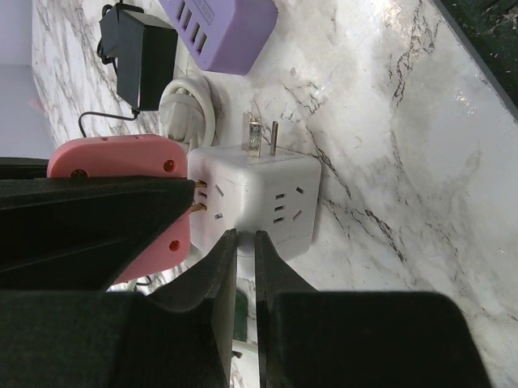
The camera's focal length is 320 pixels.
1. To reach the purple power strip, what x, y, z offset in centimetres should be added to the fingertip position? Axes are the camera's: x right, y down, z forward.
(-1.4, -10.9, 2.3)
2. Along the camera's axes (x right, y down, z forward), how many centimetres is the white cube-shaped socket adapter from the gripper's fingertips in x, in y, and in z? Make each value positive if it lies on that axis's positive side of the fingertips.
(0.9, -2.1, -0.2)
